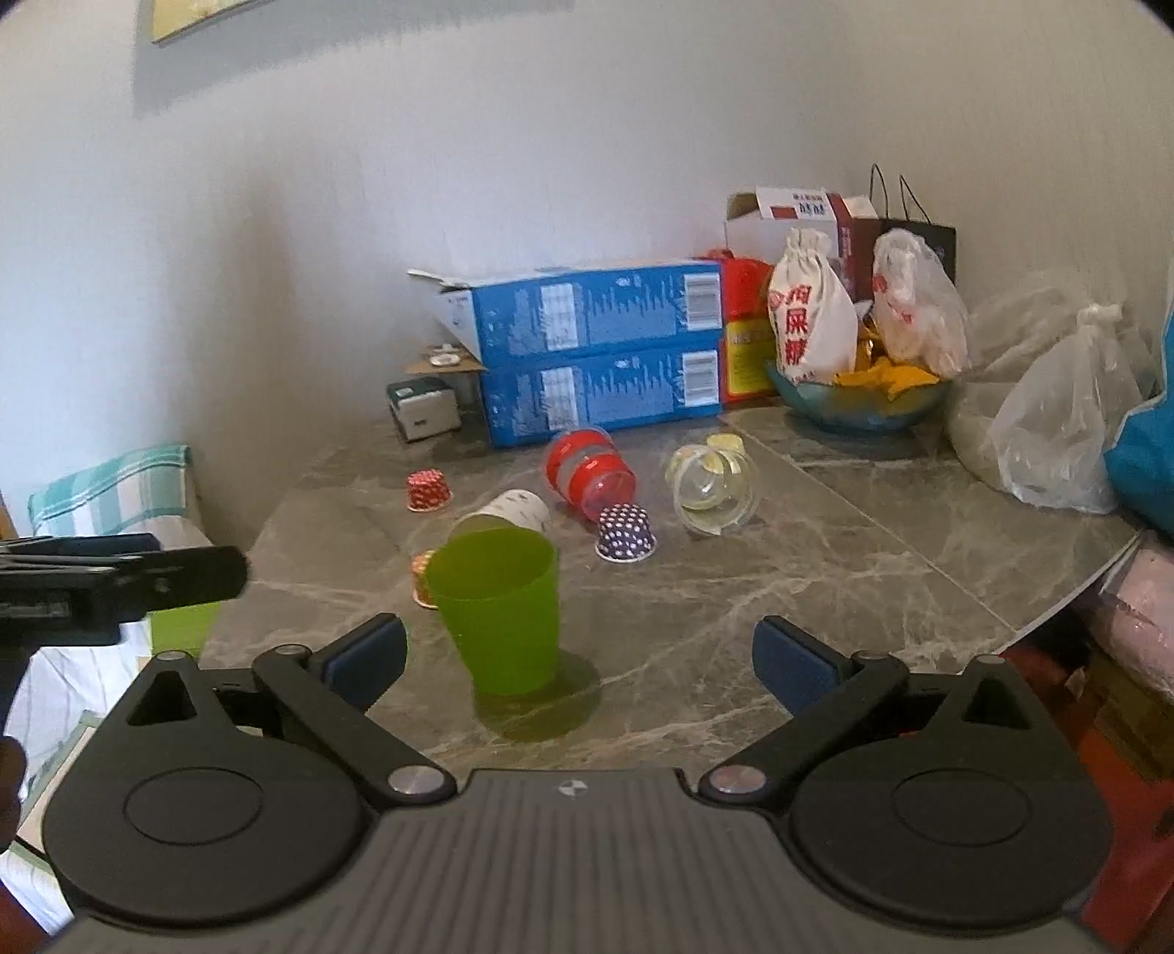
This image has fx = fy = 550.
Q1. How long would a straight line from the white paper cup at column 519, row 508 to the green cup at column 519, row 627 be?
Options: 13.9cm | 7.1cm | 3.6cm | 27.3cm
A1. 13.9cm

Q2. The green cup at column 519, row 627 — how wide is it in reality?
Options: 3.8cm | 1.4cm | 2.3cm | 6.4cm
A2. 6.4cm

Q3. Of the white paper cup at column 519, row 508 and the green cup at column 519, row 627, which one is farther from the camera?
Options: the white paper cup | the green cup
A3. the white paper cup

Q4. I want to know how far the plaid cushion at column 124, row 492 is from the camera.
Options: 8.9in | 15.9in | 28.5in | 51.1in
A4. 28.5in

